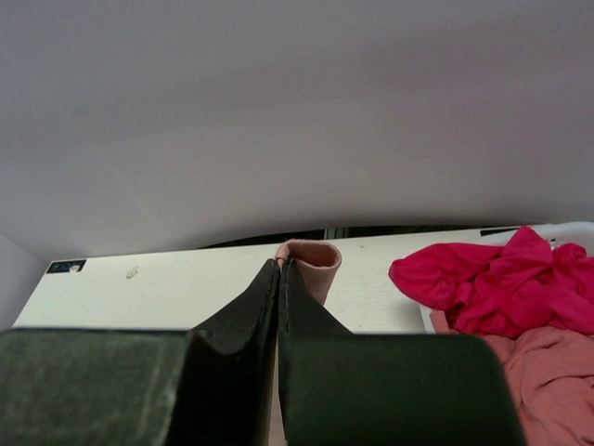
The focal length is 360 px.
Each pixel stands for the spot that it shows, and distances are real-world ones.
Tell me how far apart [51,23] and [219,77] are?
0.732ft

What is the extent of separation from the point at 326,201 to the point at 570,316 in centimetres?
40.4

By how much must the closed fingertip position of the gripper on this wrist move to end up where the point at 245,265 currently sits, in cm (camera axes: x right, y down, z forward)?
(-9.8, 5.8, 58.6)

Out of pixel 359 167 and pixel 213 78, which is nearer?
pixel 213 78

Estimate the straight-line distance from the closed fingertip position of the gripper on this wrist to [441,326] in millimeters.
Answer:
354

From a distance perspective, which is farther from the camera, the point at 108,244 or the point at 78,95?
the point at 108,244

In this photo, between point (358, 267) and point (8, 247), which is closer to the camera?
point (358, 267)

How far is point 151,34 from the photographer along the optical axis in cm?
47.0

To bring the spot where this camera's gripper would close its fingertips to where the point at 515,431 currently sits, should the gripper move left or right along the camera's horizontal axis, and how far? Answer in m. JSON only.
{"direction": "right", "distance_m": 0.024}

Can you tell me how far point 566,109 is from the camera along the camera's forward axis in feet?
1.488

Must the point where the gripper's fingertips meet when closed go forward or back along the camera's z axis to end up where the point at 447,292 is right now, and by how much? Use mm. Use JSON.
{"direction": "forward", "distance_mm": 320}

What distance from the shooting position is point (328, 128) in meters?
0.556

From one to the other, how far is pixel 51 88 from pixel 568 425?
0.768 metres

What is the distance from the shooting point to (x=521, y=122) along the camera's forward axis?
1.588 ft

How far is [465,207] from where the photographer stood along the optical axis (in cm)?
63.8

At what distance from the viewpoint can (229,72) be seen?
1.642ft

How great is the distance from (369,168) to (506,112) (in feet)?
0.689

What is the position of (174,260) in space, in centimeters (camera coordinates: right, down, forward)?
(-26.9, 7.1, 79.9)

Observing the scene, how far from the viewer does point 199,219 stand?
0.757m

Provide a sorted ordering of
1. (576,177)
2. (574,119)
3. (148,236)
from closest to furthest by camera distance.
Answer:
1. (574,119)
2. (576,177)
3. (148,236)

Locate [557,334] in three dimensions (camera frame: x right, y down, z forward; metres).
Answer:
(0.292, 0.119, 0.404)

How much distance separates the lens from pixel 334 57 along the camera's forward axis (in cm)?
46.5

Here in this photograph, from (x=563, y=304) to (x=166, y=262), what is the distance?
0.712m

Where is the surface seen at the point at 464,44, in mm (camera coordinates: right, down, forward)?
(197, -217, 424)

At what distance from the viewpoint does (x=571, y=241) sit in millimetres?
499

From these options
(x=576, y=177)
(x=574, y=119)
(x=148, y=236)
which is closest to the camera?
(x=574, y=119)

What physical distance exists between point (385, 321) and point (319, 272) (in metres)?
0.467
